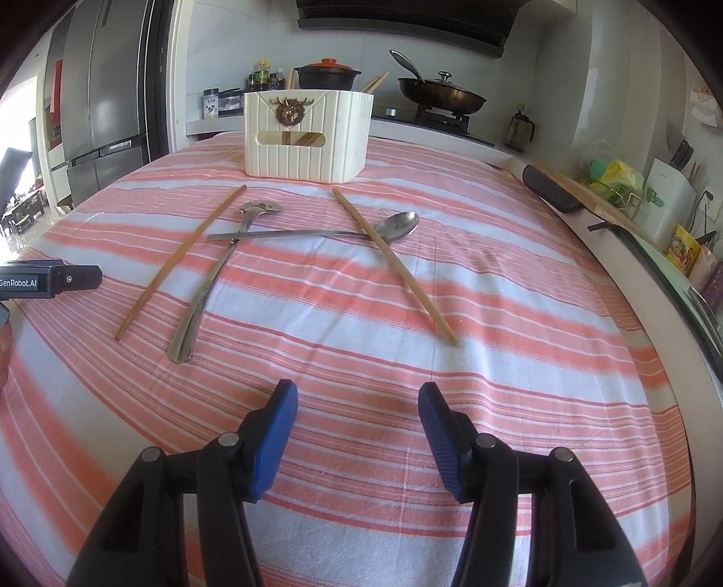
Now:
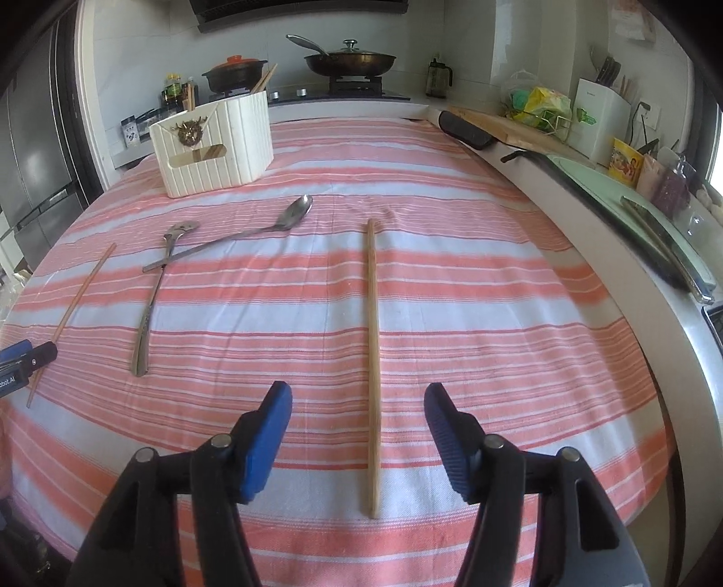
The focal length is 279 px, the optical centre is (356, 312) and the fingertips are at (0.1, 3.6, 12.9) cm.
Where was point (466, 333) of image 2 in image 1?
[563, 399]
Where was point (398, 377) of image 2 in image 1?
[506, 436]
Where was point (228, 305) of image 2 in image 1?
[314, 309]
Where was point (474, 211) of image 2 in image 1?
[563, 274]
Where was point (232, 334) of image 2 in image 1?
[317, 346]
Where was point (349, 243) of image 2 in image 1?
[455, 276]
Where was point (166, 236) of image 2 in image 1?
[243, 210]
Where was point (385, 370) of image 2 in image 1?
[494, 425]
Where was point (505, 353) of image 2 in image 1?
[592, 425]
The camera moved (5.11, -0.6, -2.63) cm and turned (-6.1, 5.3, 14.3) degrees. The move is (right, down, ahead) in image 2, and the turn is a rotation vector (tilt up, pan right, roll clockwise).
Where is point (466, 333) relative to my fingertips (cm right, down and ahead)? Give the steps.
In image 1: (563, 399)
Lens distortion: too large to triangulate
Estimated depth ≈ 17.1 cm
Right of the camera ≈ 7.1 cm
Down from the camera ≈ 1.3 cm
Offset = (right, down, depth) − fingertips = (7.1, 1.3, 17.1) − (0.1, 3.6, 12.9) = (7.0, -2.3, 4.2) cm
Between the fingers? no
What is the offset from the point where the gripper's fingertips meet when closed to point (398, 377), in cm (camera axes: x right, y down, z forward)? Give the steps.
In image 1: (506, 436)
Lens distortion: too large to triangulate
Estimated depth ≈ 15.1 cm
Right of the camera ≈ 2.4 cm
Down from the camera ≈ 3.6 cm
Offset = (right, down, depth) − fingertips = (2.4, 3.6, 15.1) − (0.1, 3.6, 12.9) = (2.3, 0.0, 2.2) cm
Between the fingers? no
